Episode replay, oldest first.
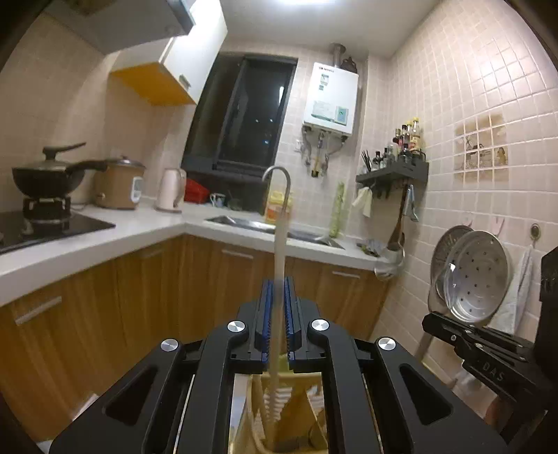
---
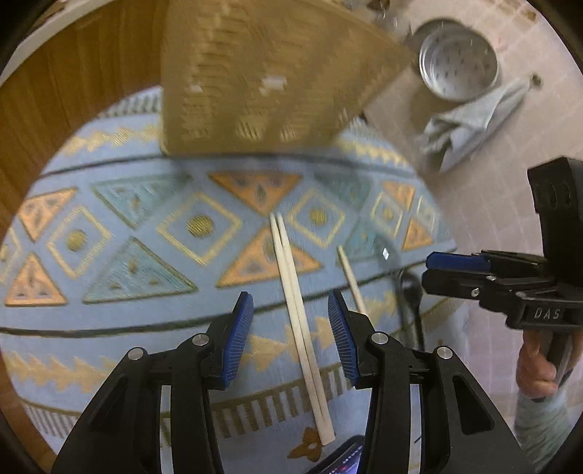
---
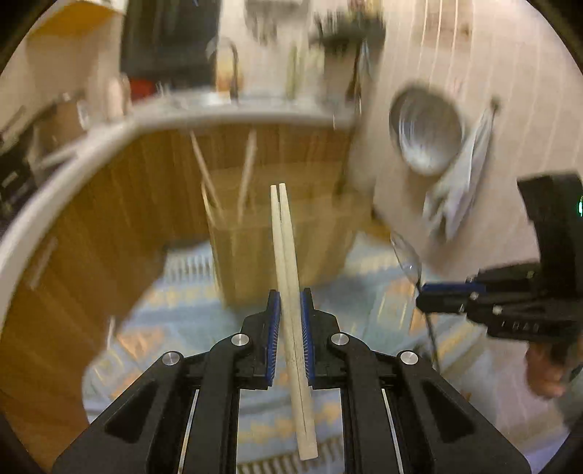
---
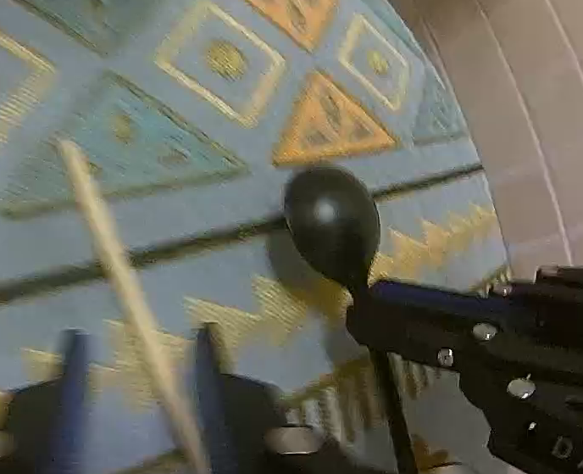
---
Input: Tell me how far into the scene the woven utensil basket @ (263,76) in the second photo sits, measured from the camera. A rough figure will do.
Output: 0.1 m
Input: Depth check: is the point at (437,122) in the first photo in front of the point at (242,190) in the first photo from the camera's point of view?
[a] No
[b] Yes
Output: b
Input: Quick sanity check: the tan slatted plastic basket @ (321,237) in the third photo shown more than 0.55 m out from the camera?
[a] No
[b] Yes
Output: a
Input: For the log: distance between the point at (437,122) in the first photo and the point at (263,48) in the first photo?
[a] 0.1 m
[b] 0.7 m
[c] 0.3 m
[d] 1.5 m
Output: d
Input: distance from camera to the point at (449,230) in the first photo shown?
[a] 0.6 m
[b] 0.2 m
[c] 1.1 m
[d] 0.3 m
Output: a
